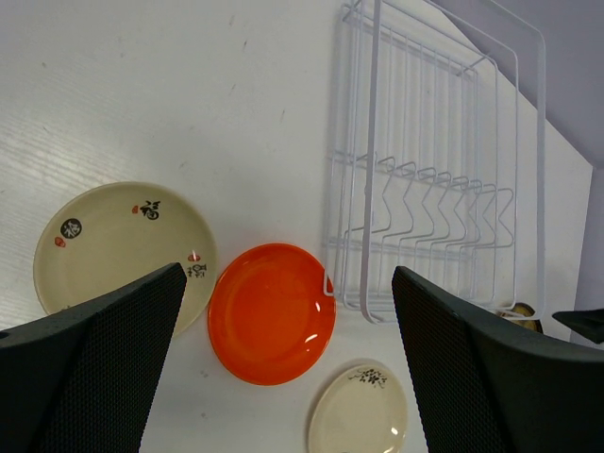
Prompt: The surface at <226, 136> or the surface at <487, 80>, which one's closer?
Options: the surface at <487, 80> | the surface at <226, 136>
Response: the surface at <226, 136>

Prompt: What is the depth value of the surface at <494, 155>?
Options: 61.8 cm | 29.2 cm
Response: 61.8 cm

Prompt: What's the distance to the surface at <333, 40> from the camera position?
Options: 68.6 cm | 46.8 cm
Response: 46.8 cm

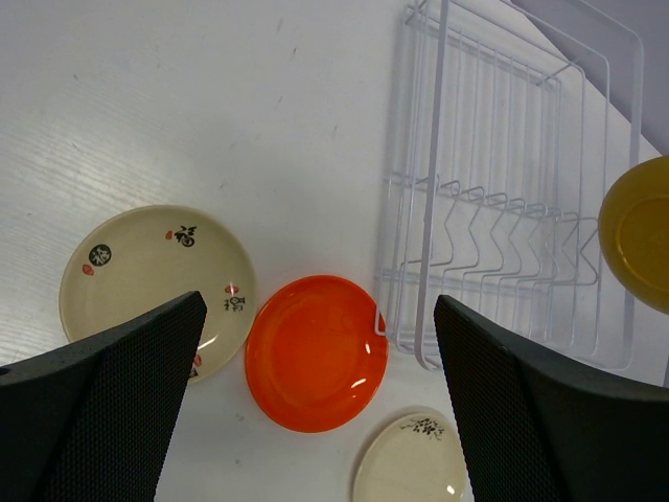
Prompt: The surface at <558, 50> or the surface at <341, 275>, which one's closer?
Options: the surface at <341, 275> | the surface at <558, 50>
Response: the surface at <341, 275>

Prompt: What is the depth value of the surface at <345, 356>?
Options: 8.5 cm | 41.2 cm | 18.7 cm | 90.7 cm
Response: 41.2 cm

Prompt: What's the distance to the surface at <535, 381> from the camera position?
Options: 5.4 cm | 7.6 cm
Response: 7.6 cm

